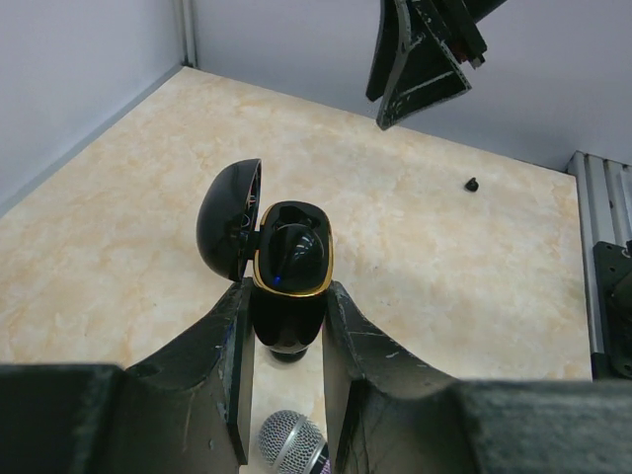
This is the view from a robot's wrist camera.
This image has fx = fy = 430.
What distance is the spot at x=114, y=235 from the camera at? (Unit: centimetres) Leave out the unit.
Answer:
50.8
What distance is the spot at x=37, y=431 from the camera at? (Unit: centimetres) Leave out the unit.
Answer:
3.0
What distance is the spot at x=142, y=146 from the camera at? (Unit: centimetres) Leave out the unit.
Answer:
62.5
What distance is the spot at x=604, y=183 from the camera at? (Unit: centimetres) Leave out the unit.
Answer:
69.1
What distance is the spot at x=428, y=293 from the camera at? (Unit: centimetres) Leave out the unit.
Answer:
51.0
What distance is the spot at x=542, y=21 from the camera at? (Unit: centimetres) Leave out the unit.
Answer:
62.6
